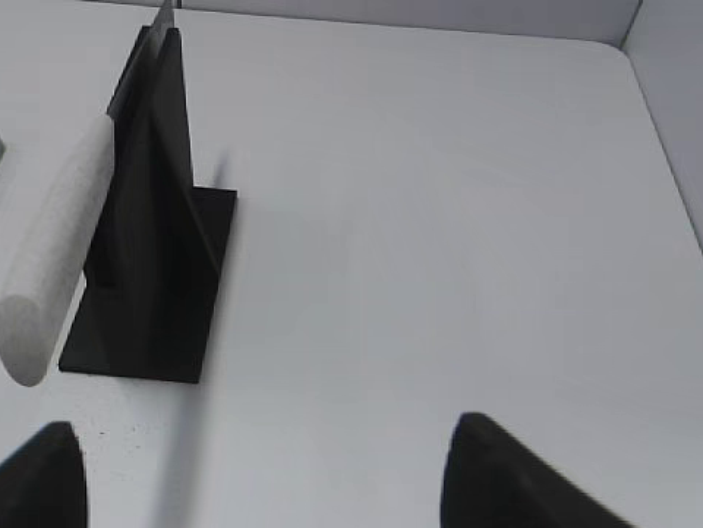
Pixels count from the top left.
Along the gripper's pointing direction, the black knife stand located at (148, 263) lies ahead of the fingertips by 10.0 in.
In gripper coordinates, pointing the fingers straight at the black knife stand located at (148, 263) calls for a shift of 2.3 in to the left and 2.0 in down.
